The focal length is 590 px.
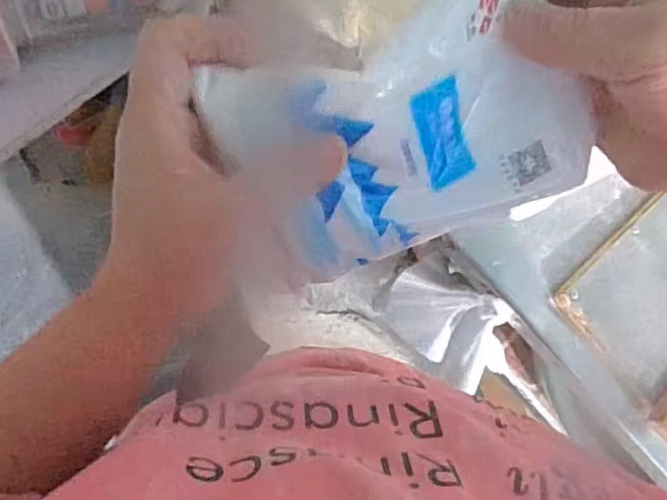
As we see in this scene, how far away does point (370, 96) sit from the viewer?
0.760 feet

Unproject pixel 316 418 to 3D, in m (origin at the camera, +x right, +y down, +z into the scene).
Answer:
(-0.007, 0.073, 0.247)

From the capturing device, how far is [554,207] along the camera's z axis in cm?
61.0

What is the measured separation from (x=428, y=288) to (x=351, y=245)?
41.2cm

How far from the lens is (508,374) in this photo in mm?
948

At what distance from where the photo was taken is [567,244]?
0.611 metres

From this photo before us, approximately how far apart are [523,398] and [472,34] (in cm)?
81.9

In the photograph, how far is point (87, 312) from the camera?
0.244m

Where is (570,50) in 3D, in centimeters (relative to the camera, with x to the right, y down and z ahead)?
(9.1, -7.5, 24.1)

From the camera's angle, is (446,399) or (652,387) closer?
(446,399)

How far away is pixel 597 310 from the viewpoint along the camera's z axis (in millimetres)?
597

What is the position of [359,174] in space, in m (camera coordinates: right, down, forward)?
(0.011, -0.030, 0.256)

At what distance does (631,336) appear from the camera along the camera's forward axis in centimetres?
59.1

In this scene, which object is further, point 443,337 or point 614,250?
point 443,337

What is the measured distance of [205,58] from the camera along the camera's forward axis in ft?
0.788

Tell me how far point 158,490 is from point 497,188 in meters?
0.192

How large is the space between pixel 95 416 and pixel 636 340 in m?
0.535

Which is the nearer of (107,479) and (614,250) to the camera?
(107,479)

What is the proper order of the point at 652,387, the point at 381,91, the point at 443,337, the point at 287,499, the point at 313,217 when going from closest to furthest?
the point at 287,499 < the point at 381,91 < the point at 313,217 < the point at 652,387 < the point at 443,337

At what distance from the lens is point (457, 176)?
10.70 inches

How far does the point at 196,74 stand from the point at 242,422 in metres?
0.140

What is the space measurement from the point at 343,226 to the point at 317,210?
1.5 cm

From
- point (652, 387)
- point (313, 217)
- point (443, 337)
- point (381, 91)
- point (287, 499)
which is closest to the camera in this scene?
point (287, 499)
